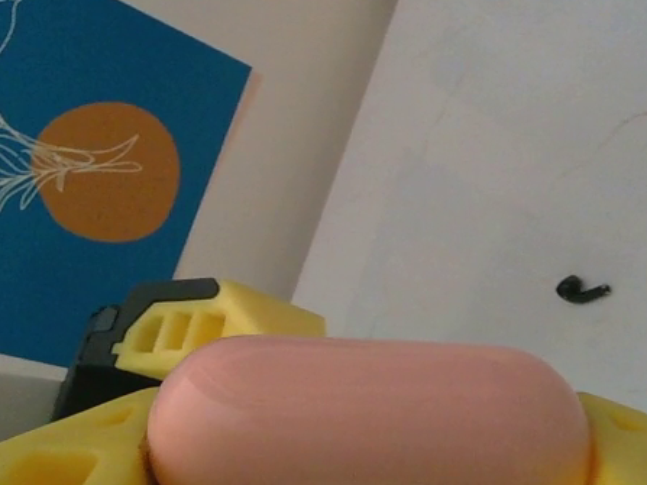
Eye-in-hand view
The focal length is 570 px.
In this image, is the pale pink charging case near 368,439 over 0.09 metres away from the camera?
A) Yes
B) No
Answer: B) No
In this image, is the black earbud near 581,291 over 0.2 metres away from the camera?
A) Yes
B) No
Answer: A) Yes
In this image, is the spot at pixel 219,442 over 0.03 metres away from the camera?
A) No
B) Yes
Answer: B) Yes
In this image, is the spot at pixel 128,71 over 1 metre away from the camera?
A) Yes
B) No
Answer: B) No
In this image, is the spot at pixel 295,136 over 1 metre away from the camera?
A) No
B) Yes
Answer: A) No
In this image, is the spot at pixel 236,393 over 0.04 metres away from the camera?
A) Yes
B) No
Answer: A) Yes
